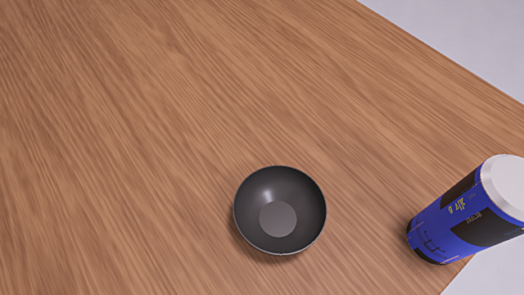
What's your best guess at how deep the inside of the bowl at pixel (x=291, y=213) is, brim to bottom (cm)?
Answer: 3.5 centimetres
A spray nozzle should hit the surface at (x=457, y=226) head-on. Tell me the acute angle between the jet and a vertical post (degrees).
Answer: 90°
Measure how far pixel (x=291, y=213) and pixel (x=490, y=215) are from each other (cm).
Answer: 17.5 centimetres
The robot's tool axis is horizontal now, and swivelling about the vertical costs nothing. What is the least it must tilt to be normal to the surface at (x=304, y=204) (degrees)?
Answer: 55°
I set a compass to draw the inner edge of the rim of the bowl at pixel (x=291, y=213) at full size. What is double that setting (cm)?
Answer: 9.1 centimetres
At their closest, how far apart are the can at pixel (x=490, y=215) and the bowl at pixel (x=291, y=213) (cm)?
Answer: 8.9 centimetres
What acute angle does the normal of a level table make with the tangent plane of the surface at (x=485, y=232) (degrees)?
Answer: 0°
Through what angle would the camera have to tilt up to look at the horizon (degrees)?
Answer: 57°
